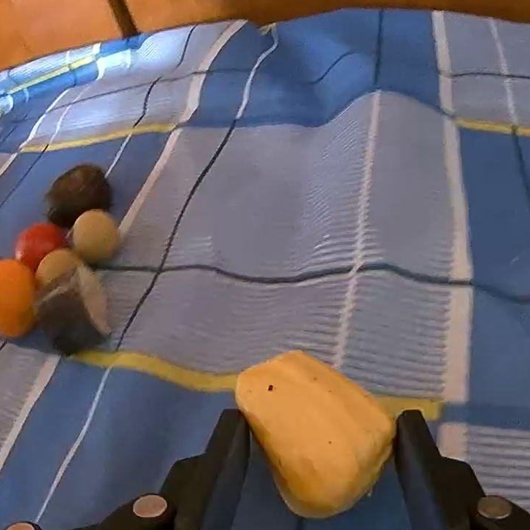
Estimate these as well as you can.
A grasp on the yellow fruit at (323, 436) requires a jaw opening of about 3 cm.
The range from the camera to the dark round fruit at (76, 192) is 22 cm.
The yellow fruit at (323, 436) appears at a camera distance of 11 cm.
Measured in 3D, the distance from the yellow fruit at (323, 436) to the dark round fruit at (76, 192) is 20 cm.
